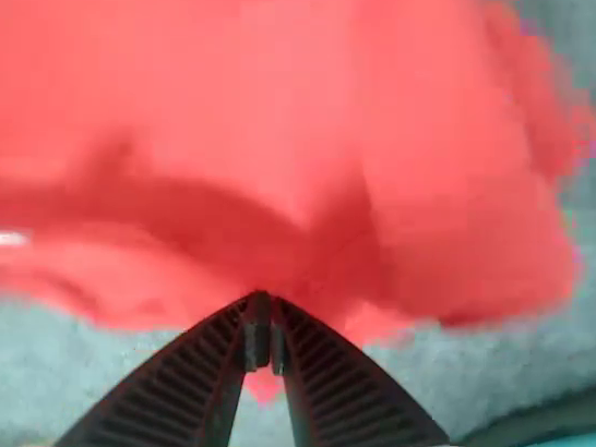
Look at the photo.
farther of point 274,169 and point 524,377	point 524,377
real distance the red shirt at pixel 271,131 to point 274,169	1.2 cm
lens-to-red shirt at pixel 271,131 distance	14.1 cm
point 462,437 vs point 274,79 closest	point 274,79
point 336,314 distance from lens	17.2 cm
point 265,213 depth (from camera)	15.6 cm
point 285,219 depth value	15.7 cm
